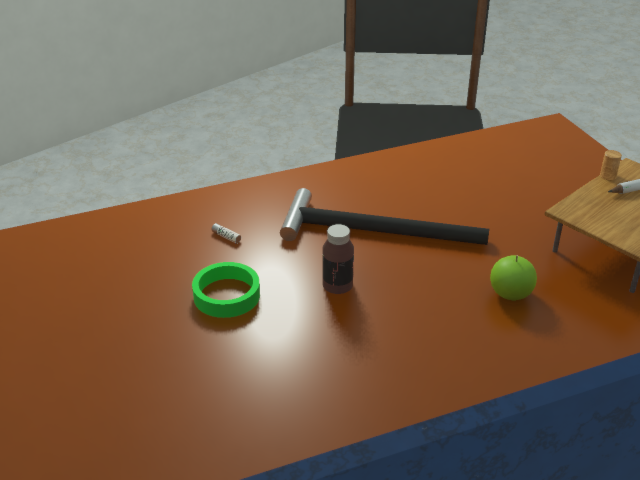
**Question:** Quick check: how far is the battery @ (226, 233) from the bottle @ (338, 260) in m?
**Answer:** approximately 0.2 meters

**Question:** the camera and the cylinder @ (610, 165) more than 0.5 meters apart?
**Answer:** yes

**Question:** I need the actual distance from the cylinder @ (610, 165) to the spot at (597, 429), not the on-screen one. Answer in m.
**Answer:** approximately 0.7 meters

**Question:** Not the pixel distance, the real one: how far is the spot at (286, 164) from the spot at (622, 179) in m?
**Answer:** approximately 2.1 meters

